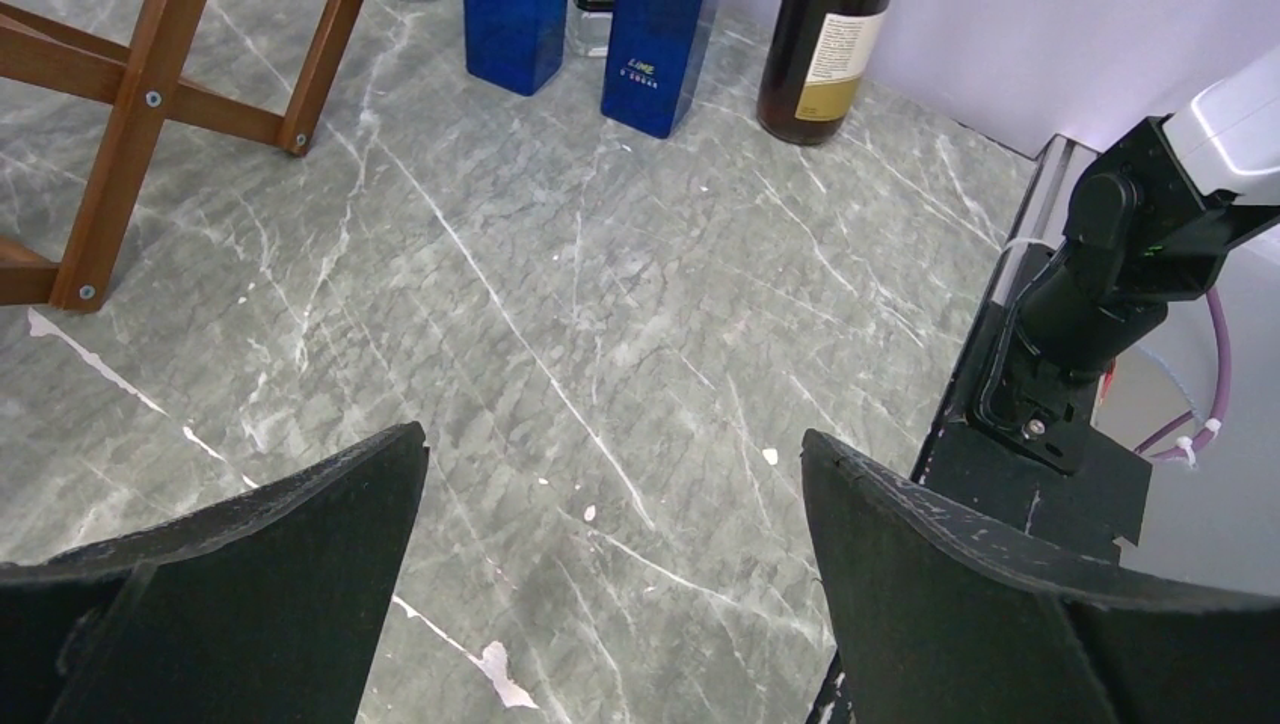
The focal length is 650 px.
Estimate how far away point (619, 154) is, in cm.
48.7
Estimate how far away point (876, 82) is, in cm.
61.7
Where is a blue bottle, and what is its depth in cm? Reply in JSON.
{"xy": [521, 52], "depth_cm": 48.2}
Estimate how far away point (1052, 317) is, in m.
0.40
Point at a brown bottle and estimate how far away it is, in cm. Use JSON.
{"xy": [824, 30], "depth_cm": 45.9}
